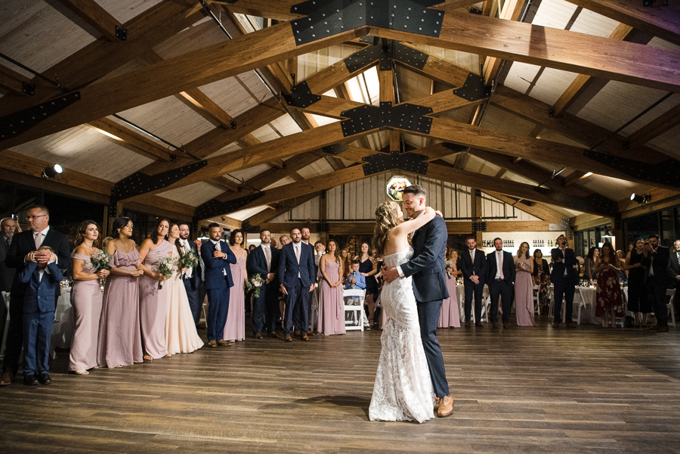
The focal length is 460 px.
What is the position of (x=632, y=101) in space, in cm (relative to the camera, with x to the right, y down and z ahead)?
(489, -211, 768)

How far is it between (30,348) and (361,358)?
10.5 ft

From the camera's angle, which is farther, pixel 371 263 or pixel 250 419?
pixel 371 263

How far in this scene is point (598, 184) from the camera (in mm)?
12234

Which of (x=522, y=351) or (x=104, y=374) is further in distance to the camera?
(x=522, y=351)

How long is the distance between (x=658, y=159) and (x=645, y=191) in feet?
8.09

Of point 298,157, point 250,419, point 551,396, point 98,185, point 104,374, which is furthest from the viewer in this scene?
point 298,157

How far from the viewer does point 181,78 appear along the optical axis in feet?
19.2

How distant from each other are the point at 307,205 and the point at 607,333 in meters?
12.9

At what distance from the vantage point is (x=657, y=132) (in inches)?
315

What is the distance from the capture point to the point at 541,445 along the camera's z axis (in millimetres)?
2543

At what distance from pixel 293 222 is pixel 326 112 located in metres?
9.18

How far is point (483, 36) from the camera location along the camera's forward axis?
17.8 ft

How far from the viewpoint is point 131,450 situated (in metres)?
2.47

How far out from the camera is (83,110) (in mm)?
6324

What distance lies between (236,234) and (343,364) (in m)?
2.72

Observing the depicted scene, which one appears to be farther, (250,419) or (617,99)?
(617,99)

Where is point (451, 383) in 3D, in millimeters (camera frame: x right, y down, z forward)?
(975, 1365, 4012)

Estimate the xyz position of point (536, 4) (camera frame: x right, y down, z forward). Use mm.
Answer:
(2814, -3194, 6582)

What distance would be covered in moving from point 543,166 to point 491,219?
15.4ft

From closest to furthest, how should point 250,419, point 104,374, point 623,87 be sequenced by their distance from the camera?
point 250,419
point 104,374
point 623,87

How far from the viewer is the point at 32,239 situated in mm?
4086

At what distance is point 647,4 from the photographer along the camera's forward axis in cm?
500
